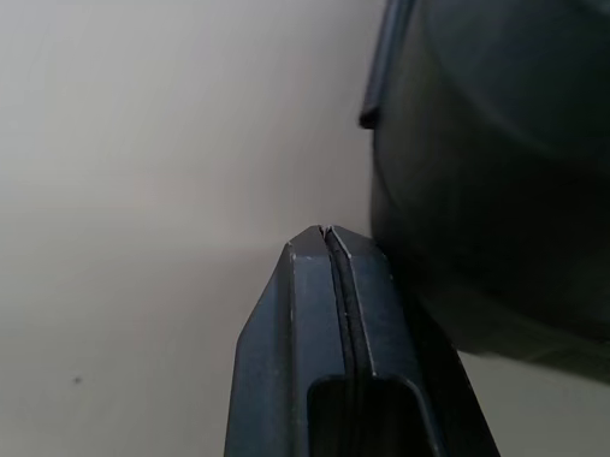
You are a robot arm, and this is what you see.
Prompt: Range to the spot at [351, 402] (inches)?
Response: Close to 2.4 inches.

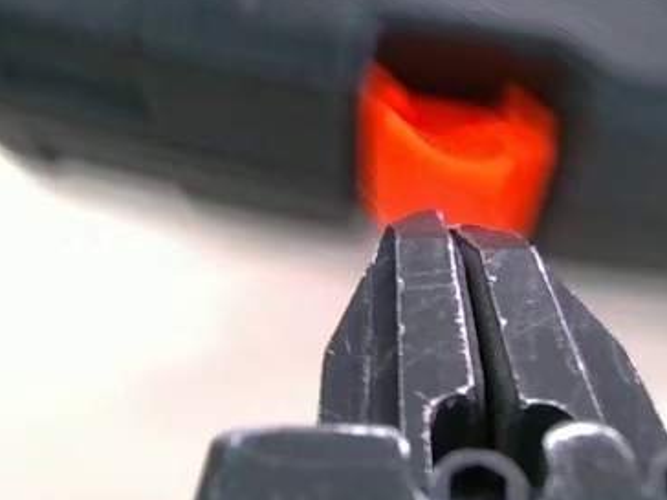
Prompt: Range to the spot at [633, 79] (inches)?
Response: Close to 4.1 inches.

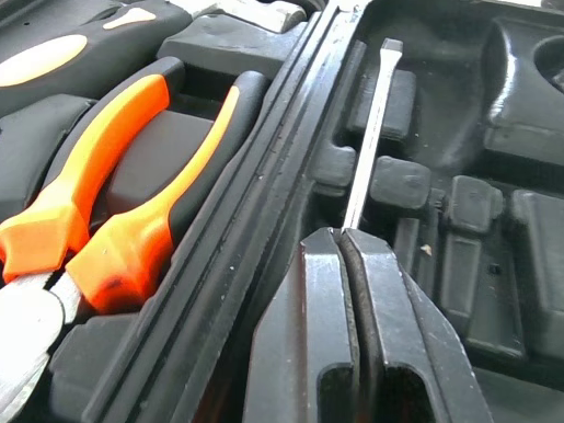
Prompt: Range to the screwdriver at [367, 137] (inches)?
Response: Close to 5.6 inches.

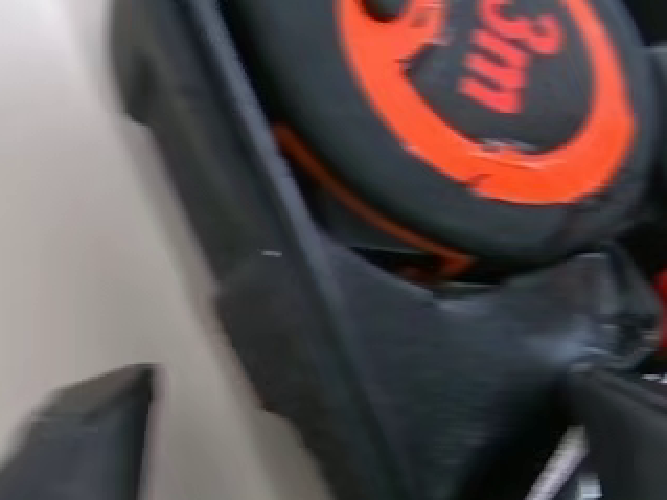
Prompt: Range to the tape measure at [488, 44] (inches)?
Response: Close to 4.5 inches.

